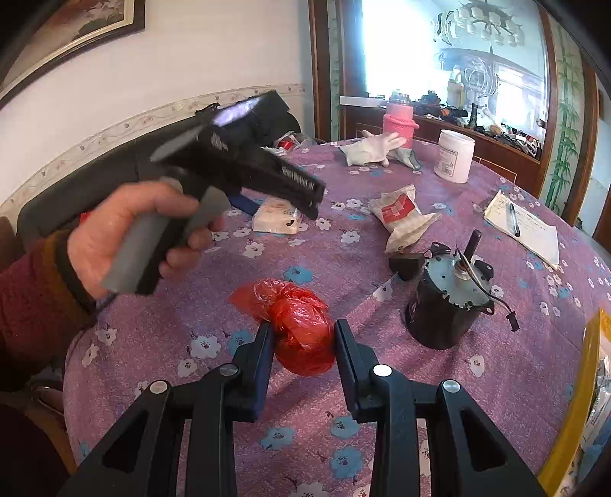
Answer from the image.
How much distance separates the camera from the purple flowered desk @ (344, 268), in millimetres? ~233 millimetres
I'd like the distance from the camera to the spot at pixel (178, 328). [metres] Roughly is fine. ~0.18 metres
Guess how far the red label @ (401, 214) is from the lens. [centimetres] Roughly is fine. ~23 centimetres
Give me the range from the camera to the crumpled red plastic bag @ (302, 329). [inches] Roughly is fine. ~4 inches
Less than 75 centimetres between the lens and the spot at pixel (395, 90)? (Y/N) Y
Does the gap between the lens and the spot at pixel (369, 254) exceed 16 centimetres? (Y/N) Y
